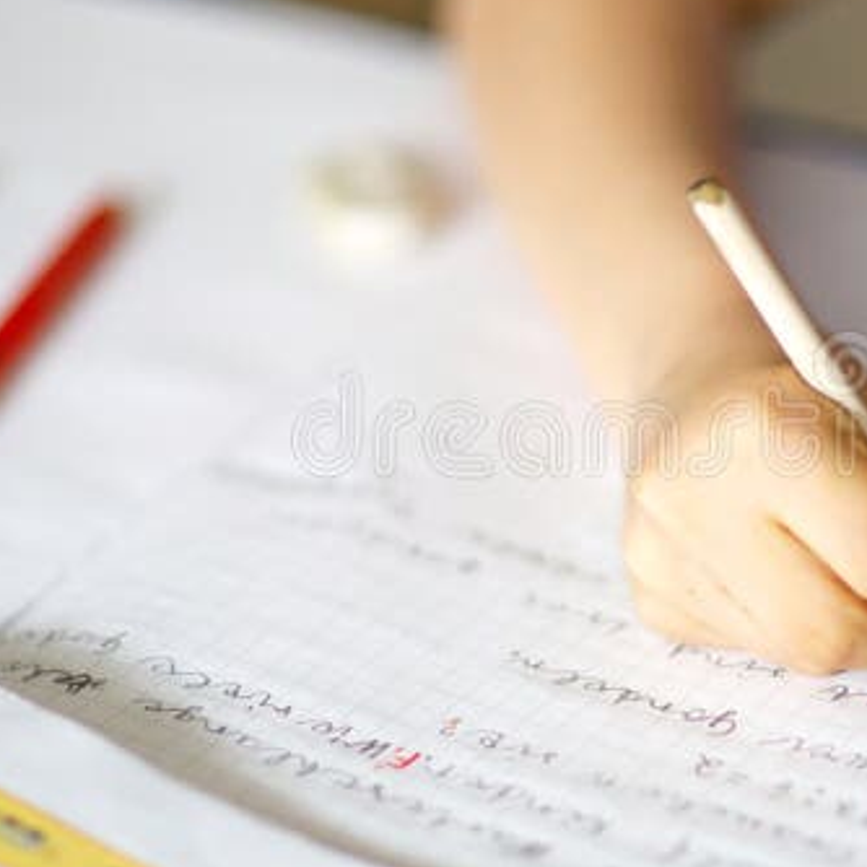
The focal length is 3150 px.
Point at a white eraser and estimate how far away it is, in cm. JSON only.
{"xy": [372, 201], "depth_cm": 81.2}
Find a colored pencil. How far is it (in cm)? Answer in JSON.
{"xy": [14, 333], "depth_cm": 78.0}
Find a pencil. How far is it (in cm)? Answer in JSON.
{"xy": [800, 338], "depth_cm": 65.5}
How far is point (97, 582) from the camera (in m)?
0.704
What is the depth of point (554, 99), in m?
0.802
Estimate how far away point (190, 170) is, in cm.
85.0
